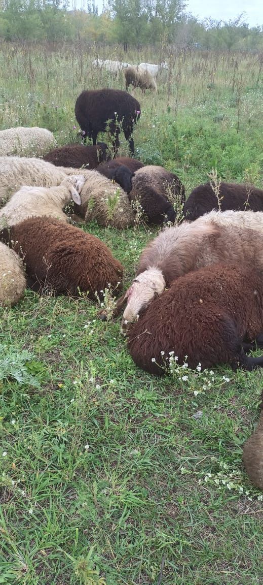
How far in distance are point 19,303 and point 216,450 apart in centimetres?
273

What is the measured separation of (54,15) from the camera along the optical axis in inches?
1019

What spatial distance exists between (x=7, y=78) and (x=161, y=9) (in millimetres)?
18980

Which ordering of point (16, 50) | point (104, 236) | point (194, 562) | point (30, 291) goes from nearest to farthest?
point (194, 562)
point (30, 291)
point (104, 236)
point (16, 50)

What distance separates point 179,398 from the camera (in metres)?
3.29

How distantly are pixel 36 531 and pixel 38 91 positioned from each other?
39.2 feet

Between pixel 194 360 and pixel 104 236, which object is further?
pixel 104 236

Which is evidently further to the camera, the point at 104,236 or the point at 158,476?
the point at 104,236

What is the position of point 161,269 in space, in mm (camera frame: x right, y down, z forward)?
(333, -257, 4199)

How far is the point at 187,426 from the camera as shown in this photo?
3.06m

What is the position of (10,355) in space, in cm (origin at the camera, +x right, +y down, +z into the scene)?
(-108, 56, 337)

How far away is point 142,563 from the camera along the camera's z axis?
220 cm

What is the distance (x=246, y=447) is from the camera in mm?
2742

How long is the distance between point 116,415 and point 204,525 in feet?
3.41

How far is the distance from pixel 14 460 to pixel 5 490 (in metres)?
0.20

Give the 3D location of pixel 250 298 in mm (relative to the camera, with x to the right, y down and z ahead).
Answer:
(1213, 65, 3861)

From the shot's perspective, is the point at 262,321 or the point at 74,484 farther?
the point at 262,321

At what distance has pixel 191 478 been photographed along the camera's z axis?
2684 millimetres

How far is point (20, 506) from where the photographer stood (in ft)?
8.06

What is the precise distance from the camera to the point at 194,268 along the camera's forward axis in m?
4.31

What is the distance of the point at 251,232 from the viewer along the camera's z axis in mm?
4430

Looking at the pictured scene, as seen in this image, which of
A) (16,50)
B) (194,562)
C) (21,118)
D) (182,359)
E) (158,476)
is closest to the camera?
(194,562)

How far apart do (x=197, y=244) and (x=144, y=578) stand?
321cm
